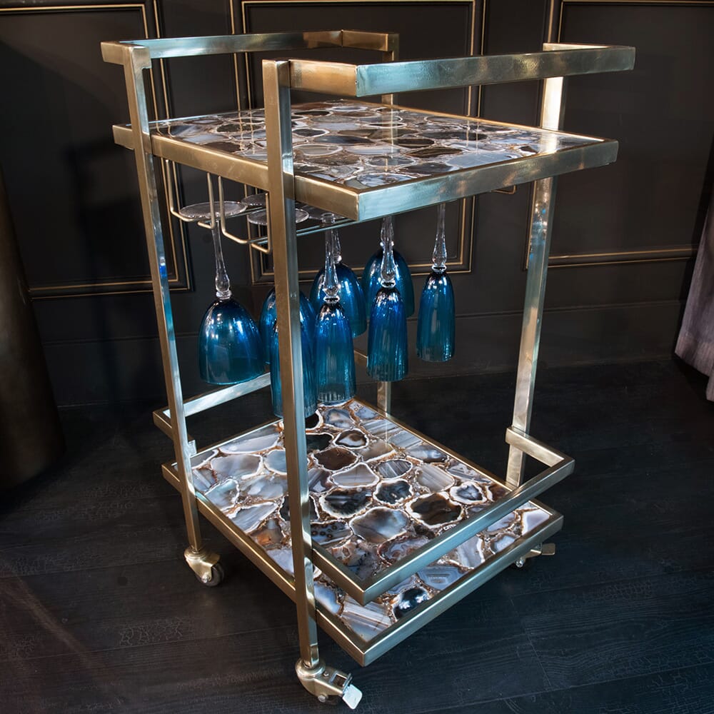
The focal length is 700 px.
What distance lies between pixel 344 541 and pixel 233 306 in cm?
48

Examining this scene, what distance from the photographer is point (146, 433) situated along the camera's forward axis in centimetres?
194

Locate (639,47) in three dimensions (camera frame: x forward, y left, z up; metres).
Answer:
(1.91, -0.77, 0.85)

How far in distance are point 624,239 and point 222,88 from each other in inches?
50.2

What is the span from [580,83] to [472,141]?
42.8 inches

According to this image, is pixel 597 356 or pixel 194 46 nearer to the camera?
pixel 194 46

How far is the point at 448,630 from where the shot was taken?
1336 millimetres

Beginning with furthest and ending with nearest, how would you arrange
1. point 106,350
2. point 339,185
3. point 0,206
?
point 106,350 > point 0,206 > point 339,185

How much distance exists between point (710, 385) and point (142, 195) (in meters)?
1.68

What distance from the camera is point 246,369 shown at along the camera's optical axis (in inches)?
44.6

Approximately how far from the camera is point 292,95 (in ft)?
6.01

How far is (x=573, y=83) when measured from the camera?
1907 mm

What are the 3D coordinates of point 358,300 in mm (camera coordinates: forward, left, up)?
(1274, -3, 103)

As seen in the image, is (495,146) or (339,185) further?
(495,146)

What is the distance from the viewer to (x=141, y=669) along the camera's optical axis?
1.26 m

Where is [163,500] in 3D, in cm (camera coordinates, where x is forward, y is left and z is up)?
(168, 47, -35)

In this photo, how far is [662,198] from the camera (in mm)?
2121

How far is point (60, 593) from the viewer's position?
142 cm

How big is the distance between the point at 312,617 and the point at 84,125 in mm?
1350

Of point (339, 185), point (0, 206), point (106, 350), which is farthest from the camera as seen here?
point (106, 350)

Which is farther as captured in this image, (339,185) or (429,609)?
(429,609)

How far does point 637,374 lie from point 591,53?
1544 millimetres

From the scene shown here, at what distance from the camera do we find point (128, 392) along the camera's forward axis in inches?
82.4
